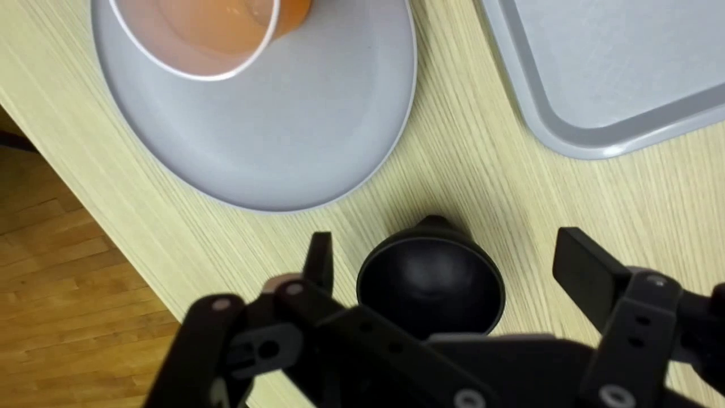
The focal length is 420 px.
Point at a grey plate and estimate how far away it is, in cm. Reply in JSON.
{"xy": [317, 141], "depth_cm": 35.8}
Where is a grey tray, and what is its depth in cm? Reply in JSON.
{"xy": [537, 113], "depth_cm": 30.4}
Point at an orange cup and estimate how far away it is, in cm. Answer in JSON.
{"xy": [210, 34], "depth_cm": 25.4}
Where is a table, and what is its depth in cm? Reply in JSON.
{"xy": [193, 243], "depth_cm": 43.7}
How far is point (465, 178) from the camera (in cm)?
35.1
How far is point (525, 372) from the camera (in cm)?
8.8
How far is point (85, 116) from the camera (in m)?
0.393
